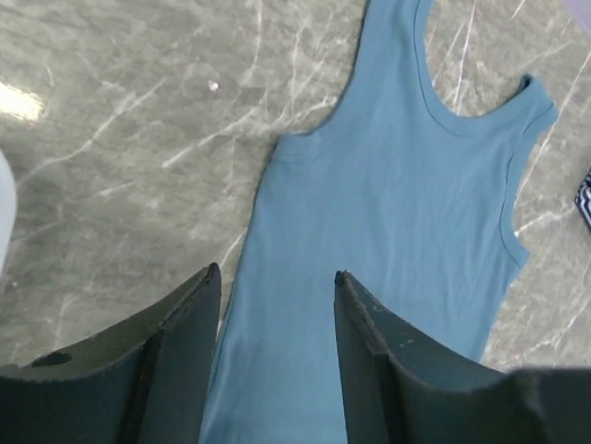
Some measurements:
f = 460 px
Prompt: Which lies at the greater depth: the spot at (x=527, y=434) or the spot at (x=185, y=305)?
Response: The spot at (x=185, y=305)

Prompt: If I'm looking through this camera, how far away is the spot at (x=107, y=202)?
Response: About 0.291 metres

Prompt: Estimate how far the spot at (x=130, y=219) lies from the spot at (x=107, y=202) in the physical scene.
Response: About 0.019 metres

